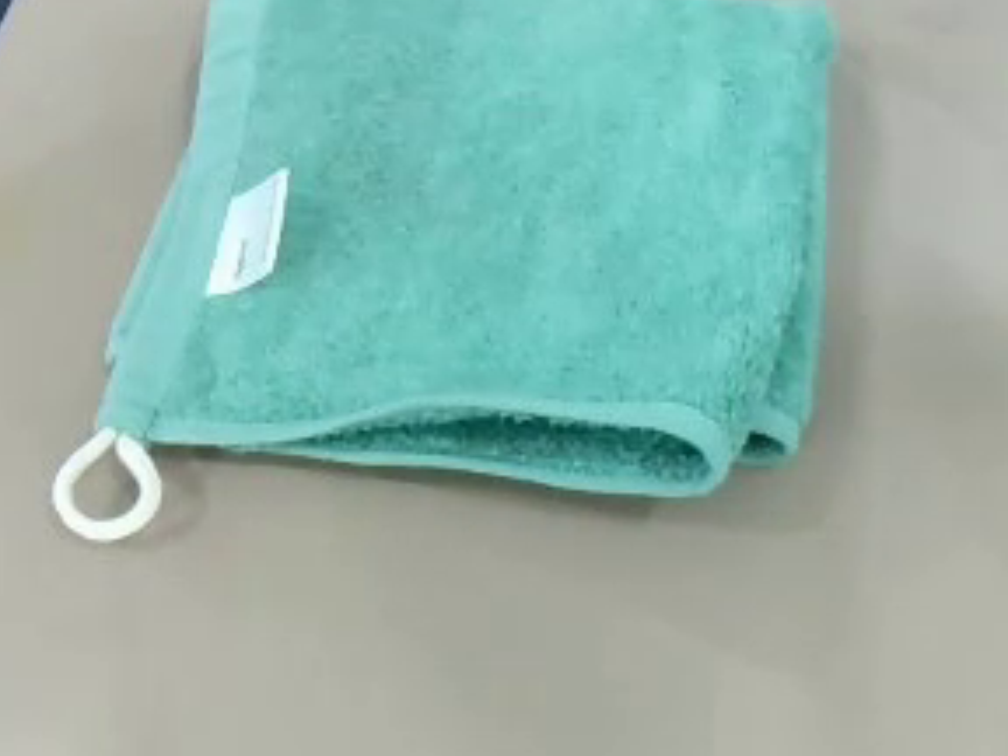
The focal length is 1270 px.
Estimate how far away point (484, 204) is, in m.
0.37
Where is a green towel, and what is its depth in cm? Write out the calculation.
Location: (551, 253)
Opposite edges: (176, 184), (820, 255)
Apparent span = sqrt((820 - 176)^2 + (255 - 184)^2) = 648 px
Real span ≈ 19.9 cm
Depth = focal length * real span / apparent span = 1270 * 19.9 / 648 = 39.0 cm
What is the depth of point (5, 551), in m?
0.33
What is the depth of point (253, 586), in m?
0.33
